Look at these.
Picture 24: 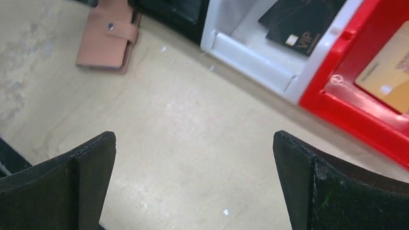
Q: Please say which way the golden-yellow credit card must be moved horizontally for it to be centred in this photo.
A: left
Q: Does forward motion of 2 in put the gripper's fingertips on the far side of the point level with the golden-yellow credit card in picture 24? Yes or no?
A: no
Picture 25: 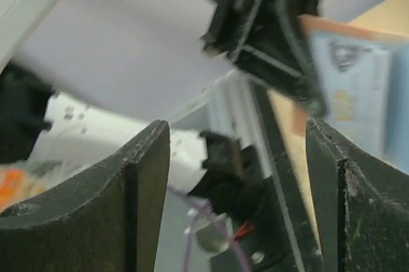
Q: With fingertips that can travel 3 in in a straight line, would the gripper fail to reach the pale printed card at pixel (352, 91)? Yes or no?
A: yes
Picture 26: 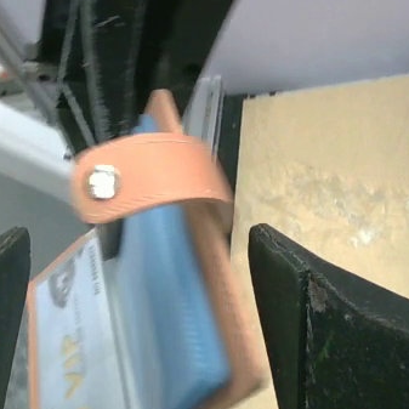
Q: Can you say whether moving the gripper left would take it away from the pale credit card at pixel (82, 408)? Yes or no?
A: no
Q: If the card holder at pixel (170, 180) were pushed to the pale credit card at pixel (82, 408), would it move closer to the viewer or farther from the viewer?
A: farther
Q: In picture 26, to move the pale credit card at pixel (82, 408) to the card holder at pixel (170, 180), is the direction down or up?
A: up
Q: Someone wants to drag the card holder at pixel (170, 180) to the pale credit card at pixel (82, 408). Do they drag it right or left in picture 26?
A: left
